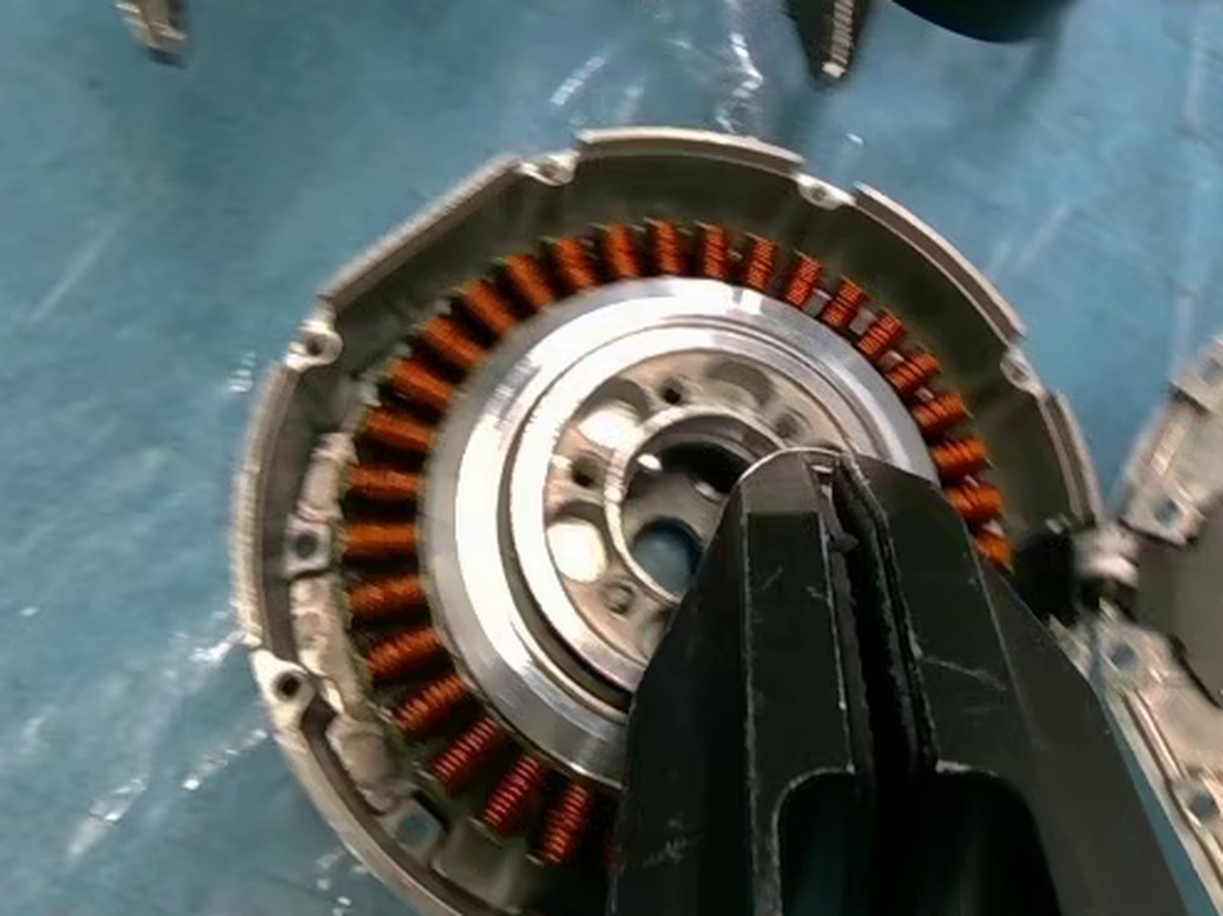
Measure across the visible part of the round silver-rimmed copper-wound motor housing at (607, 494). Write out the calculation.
Physical size ≈ 9.3 cm
Edges: (302, 778), (908, 215)
Size in pixels = sqrt((908 - 302)^2 + (778 - 215)^2) = 827 px
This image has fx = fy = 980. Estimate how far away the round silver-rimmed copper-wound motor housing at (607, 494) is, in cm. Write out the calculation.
Distance = focal length * physical size / size in pixels = 980 * 9.3 / 827 = 11.0 cm
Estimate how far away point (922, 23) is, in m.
0.19
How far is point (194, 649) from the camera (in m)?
0.12
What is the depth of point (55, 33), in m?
0.14
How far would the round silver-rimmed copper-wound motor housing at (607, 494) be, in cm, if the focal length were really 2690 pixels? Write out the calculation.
Distance = focal length * physical size / size in pixels = 2690 * 9.3 / 827 = 30.3 cm
